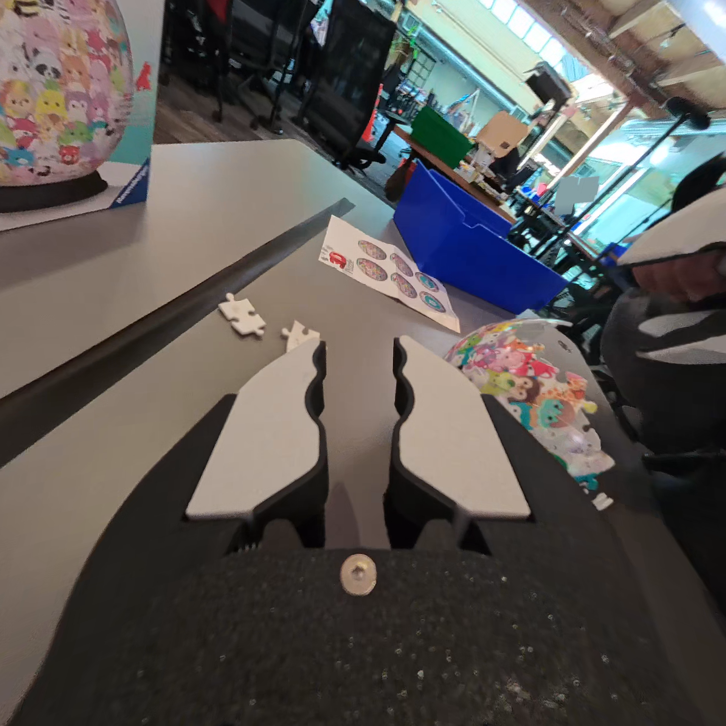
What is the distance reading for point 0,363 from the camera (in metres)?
0.137

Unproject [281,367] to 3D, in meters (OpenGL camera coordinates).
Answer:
(-0.028, -0.002, -0.105)

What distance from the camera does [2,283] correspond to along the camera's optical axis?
0.521ft

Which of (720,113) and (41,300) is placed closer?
(41,300)

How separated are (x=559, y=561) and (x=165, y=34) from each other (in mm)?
3678

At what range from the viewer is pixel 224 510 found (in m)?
0.062

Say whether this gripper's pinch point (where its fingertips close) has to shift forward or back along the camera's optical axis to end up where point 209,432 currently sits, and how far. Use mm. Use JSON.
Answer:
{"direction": "back", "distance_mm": 63}

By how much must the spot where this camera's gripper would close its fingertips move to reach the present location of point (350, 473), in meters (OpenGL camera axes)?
(-0.007, -0.080, -0.050)

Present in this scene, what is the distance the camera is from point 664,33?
14.514 ft

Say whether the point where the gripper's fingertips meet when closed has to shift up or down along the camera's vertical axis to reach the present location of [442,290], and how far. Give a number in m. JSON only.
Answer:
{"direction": "up", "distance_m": 0.105}

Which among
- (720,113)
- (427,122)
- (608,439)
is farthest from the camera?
(720,113)

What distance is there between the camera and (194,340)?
0.196 metres

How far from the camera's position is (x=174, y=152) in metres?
0.332

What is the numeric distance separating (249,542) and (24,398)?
14.4 cm

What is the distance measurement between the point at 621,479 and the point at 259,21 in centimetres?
316.6

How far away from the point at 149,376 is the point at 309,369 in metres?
0.117

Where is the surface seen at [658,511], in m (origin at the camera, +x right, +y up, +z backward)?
(0.369, -0.186, -0.380)

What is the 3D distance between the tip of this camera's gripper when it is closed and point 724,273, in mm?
230

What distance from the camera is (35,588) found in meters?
0.103

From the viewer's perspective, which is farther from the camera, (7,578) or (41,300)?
(41,300)

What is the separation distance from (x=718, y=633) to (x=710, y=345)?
339mm

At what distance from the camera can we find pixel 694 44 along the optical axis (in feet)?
13.866

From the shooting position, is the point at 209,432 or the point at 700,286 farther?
the point at 700,286

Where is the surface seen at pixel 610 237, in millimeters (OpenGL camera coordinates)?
(3562, 1804, -4384)

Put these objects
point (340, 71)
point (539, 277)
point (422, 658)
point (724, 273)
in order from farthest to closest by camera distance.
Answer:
point (340, 71)
point (539, 277)
point (724, 273)
point (422, 658)

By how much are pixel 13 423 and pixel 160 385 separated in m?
0.055

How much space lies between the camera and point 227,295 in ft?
0.751
